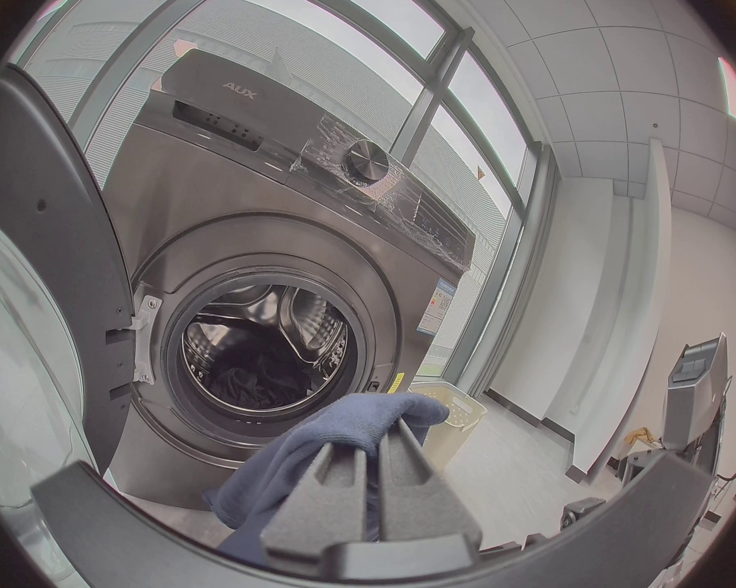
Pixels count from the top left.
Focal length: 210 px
which is nearer, the spot at (x=426, y=272) or the spot at (x=285, y=218)
The spot at (x=285, y=218)

in the picture how much farther away the spot at (x=515, y=284) is than the spot at (x=340, y=300)
Measure in cm.
148.2 cm

distance the spot at (x=285, y=218) and the spot at (x=218, y=118)
Measure in cm.
14.5 cm

How far is the spot at (x=475, y=413) beyond the spot at (x=415, y=402) as seen from the camera? Measure in cm.
72.8 cm

What's the distance from my viewpoint to the spot at (x=218, y=118)? Measure in cm.
16.2 cm

